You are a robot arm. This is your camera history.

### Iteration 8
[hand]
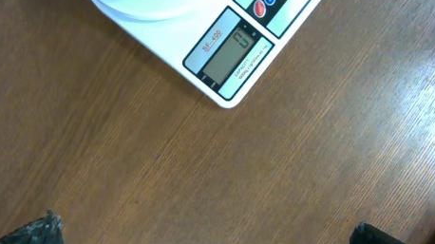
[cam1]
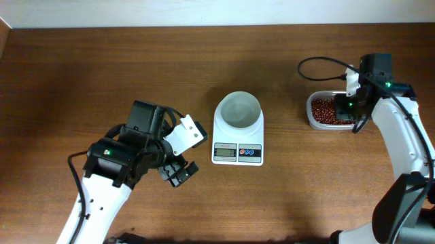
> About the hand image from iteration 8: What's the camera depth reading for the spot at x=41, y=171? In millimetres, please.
293 millimetres

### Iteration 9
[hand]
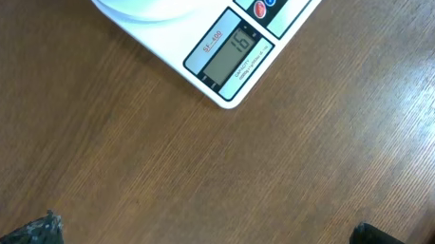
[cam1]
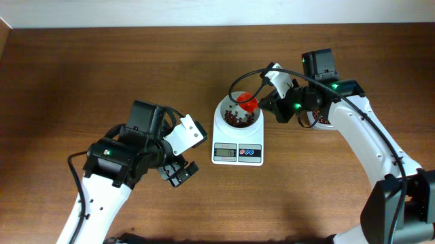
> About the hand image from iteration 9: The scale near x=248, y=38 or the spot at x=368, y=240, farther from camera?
the scale near x=248, y=38
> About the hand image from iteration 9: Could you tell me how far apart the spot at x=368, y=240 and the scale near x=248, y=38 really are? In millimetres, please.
223 millimetres
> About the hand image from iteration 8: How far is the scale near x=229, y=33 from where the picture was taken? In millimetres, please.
280 millimetres
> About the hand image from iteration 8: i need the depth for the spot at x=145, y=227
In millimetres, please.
289 millimetres
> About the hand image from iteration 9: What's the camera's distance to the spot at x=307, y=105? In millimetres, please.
296 millimetres
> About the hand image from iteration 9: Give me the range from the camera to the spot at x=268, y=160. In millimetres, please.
293 millimetres
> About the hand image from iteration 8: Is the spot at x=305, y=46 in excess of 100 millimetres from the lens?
yep
